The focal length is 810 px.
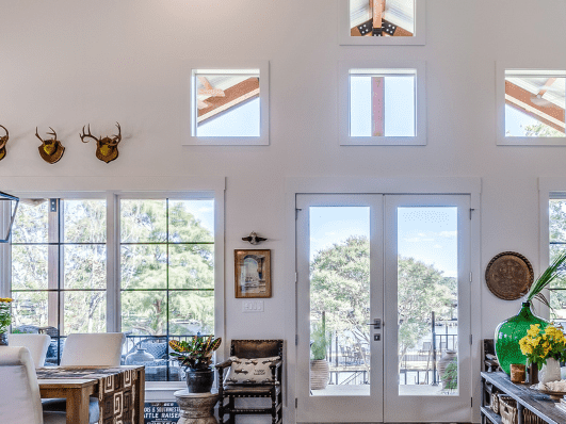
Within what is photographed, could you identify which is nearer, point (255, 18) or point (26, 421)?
point (26, 421)

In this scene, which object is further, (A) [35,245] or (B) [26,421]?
(A) [35,245]

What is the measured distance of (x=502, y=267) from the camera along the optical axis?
698 centimetres

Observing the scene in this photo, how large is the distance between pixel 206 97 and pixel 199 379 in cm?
246

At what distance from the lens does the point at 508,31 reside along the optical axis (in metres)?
6.96

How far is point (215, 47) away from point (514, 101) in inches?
107

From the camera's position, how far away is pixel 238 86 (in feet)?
24.1

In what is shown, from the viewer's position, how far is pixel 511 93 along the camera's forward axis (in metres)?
7.03

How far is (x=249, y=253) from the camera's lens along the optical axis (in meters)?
7.21

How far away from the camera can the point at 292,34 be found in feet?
23.6

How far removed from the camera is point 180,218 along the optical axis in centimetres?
741

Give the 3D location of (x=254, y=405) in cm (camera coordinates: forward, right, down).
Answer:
(712, -23, 166)

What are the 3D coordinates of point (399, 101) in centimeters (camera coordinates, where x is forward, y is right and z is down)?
(714, 104, -99)

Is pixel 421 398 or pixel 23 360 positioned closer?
pixel 23 360

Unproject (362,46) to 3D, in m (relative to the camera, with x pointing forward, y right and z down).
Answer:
(7.14, 0.71, -1.48)

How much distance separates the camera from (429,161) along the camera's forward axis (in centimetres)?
703

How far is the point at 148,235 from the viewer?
24.5 ft

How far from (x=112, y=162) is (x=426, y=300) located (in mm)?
3026

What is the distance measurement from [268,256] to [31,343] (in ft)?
6.62

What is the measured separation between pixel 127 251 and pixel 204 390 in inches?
57.3

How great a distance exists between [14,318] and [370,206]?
330 cm
